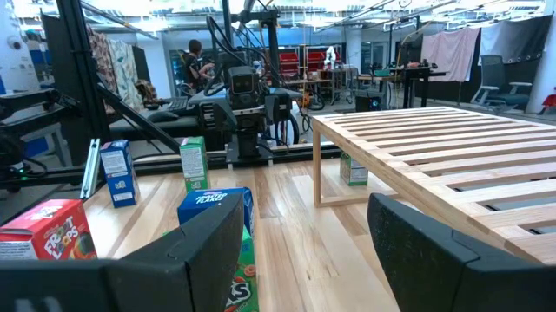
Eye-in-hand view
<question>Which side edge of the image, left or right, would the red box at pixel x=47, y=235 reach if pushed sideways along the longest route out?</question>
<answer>right</answer>
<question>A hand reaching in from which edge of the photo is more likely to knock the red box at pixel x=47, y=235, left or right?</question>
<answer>left</answer>
